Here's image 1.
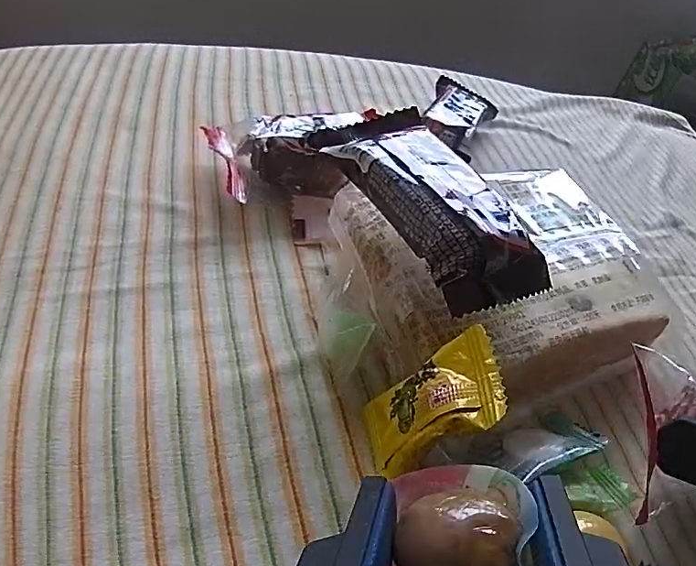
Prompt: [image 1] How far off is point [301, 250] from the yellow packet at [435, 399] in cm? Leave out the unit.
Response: 9.7

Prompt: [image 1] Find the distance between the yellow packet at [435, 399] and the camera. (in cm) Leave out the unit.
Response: 12.9

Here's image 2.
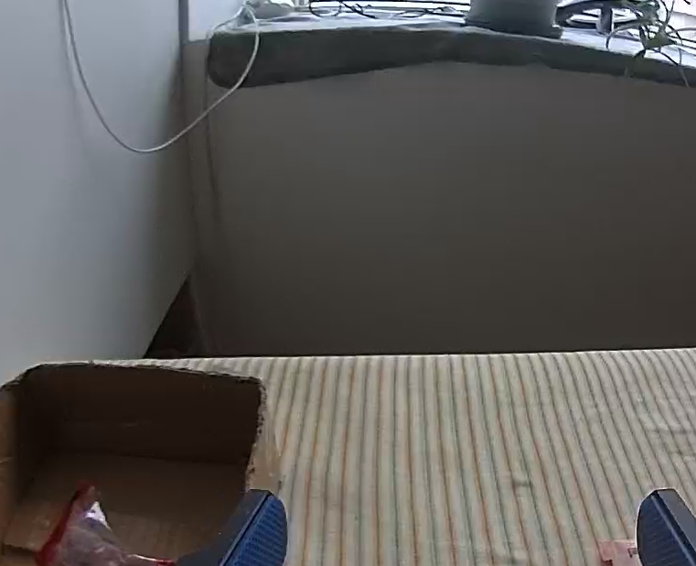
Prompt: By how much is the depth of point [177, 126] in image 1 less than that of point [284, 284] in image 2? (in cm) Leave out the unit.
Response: 59.3

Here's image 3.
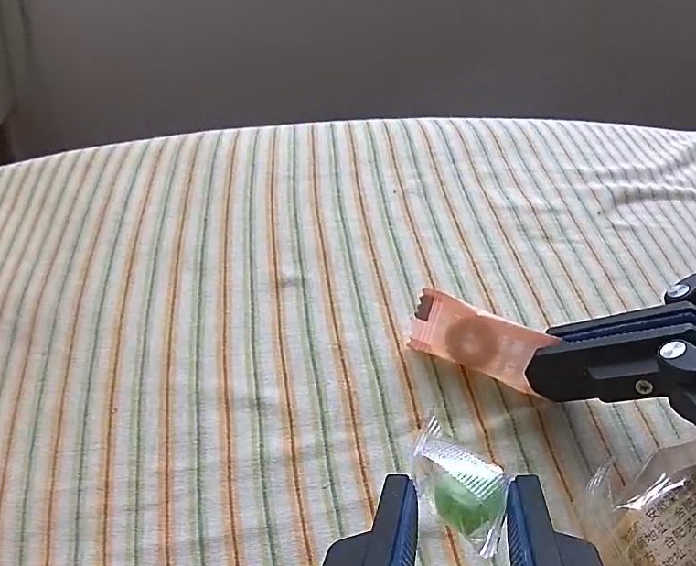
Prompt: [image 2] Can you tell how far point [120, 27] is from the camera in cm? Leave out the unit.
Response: 51.3

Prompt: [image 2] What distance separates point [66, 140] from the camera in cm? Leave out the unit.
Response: 44.6

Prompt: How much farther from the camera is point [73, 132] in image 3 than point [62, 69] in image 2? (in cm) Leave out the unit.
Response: 25.7

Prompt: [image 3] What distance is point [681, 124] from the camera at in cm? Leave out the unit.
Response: 79.8

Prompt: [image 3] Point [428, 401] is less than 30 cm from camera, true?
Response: Yes

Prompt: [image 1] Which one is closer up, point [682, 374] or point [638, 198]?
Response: point [682, 374]

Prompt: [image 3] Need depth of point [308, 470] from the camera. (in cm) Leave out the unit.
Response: 14.9

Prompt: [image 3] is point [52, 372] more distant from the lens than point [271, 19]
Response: No

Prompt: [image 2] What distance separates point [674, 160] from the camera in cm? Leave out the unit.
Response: 69.8

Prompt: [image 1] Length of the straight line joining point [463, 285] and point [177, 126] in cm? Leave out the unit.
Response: 17.3

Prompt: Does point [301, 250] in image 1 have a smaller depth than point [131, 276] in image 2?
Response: Yes

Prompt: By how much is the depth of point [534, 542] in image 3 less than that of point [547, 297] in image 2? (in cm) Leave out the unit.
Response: 72.8

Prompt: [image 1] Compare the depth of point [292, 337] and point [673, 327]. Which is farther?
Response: point [673, 327]

